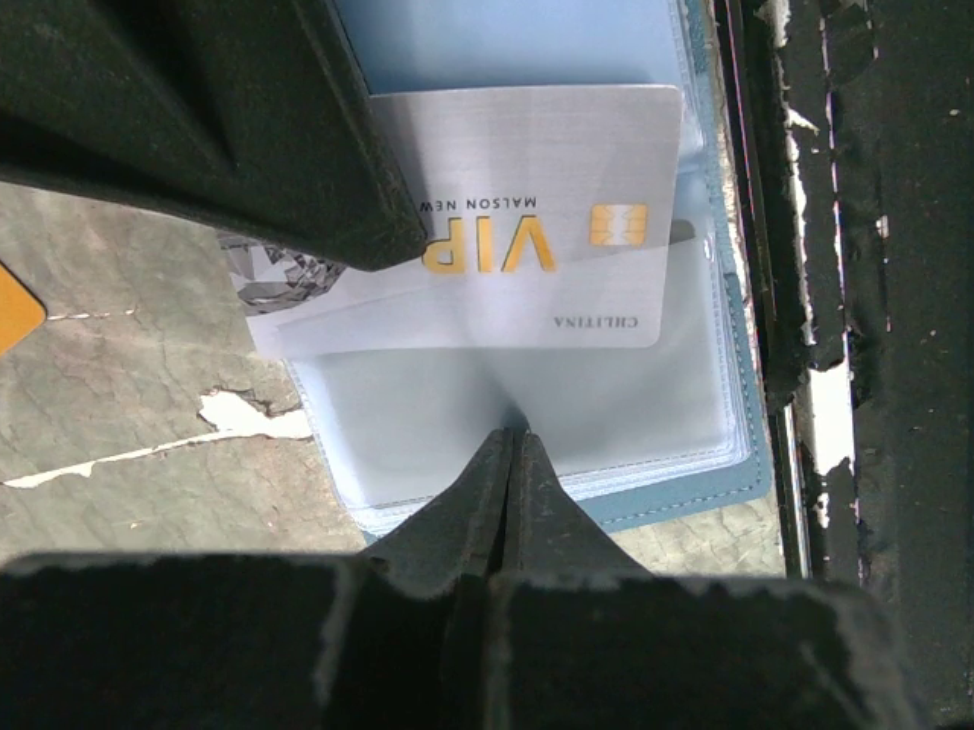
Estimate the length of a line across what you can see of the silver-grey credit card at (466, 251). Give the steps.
Physical span ~ 5.2 cm
Edges: (461, 91), (470, 348)
Apparent span = sqrt((470 - 461)**2 + (348 - 91)**2) = 257 px
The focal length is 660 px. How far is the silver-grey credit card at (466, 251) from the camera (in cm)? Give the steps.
Depth = focal length * physical span / apparent span = 660 * 5.2 / 257 = 13.4 cm
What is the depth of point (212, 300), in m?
0.149
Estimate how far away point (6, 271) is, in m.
0.145
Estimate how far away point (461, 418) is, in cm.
15.1
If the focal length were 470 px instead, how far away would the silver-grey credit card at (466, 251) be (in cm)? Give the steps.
Depth = focal length * physical span / apparent span = 470 * 5.2 / 257 = 9.5 cm
